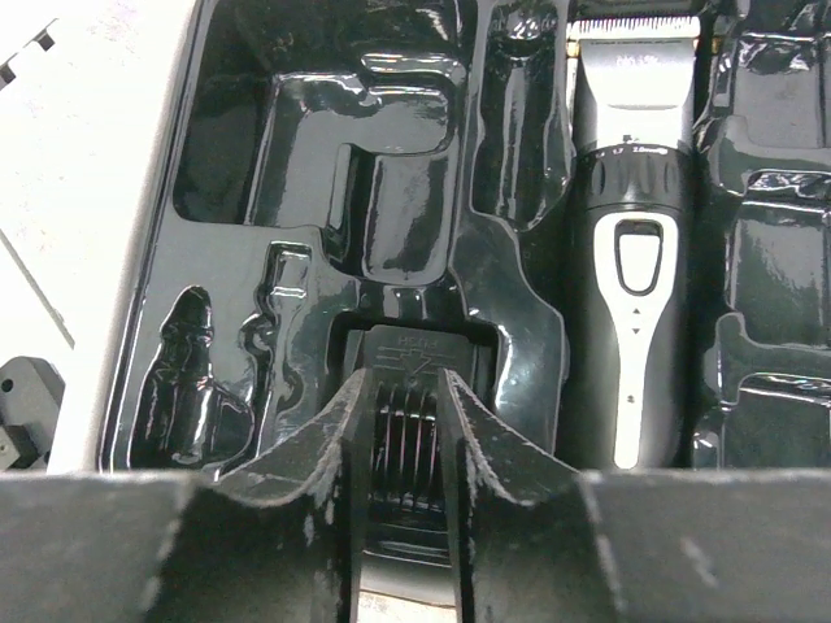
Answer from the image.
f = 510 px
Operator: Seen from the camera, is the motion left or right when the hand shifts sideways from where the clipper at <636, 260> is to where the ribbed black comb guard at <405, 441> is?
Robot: Left.
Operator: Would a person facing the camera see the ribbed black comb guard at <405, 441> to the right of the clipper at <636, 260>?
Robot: Yes.
